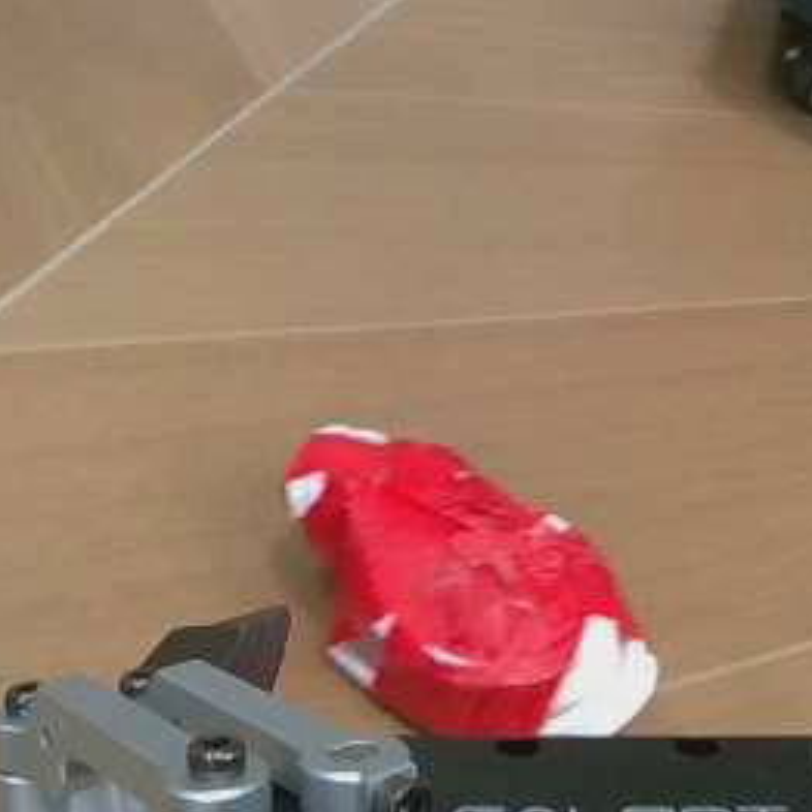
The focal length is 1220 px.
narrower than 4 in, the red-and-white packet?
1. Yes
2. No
1.

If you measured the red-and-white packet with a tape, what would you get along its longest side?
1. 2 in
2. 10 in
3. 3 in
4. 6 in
3.

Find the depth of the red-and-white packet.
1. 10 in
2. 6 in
1.

